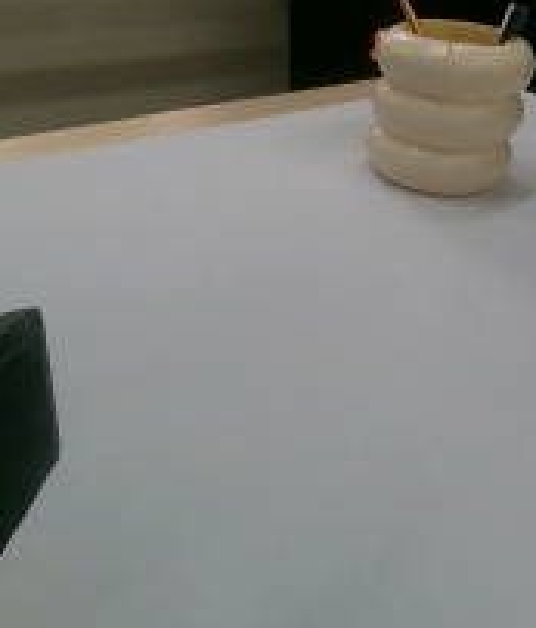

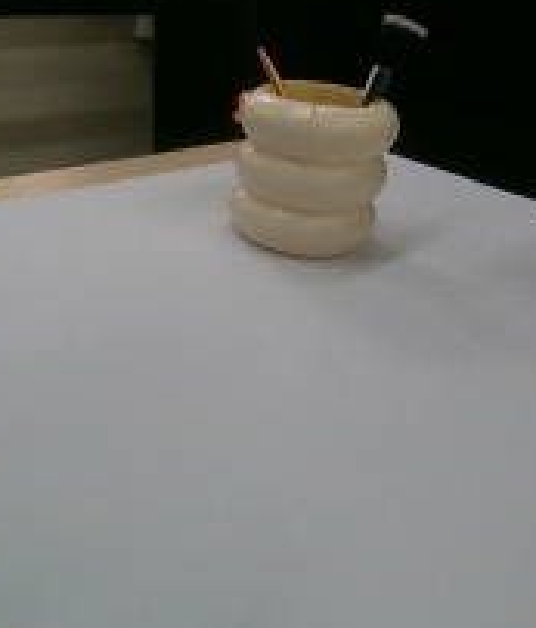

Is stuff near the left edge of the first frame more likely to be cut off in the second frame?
Yes.

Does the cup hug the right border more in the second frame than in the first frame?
No.

